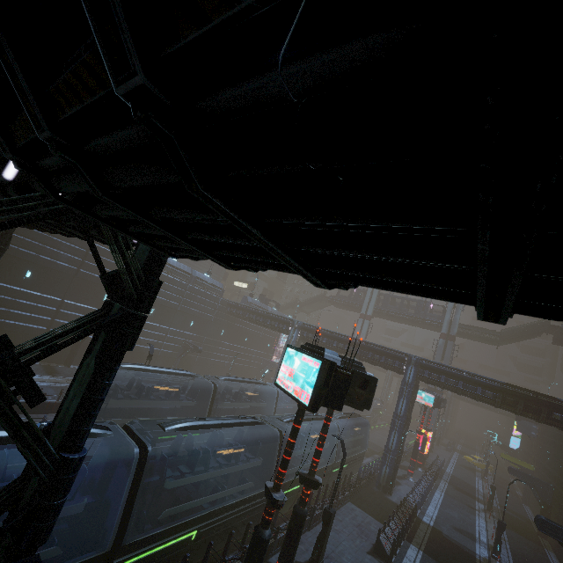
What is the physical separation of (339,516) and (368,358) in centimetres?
1433

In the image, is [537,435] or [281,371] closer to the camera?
[281,371]

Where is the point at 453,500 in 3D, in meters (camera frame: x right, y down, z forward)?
(17.49, 22.32, 28.62)

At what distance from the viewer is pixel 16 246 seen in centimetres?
2345

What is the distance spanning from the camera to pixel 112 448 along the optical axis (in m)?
9.50

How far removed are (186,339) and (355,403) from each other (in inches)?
1255

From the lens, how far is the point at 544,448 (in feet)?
116

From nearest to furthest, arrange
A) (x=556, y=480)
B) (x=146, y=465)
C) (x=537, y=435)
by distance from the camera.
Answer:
1. (x=146, y=465)
2. (x=556, y=480)
3. (x=537, y=435)

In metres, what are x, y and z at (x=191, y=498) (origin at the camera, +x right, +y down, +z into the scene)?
(-3.63, 8.73, 11.33)

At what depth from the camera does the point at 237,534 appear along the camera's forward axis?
13289mm

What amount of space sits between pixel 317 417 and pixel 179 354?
2311 cm

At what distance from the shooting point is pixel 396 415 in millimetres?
25828

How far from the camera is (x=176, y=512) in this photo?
33.6 feet

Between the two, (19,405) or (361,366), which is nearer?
(19,405)

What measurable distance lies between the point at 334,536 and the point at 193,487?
9255 millimetres

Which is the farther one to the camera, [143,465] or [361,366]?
[361,366]

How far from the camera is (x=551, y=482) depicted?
96.7 feet

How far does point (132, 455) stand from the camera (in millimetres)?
8867

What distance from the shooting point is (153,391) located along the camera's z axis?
17.9 metres

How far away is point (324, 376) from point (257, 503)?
10.6 metres

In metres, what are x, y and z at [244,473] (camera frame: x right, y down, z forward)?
(-2.03, 10.67, 15.62)

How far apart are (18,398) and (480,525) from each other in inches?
1469

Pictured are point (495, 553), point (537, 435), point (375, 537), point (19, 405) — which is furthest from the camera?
point (537, 435)
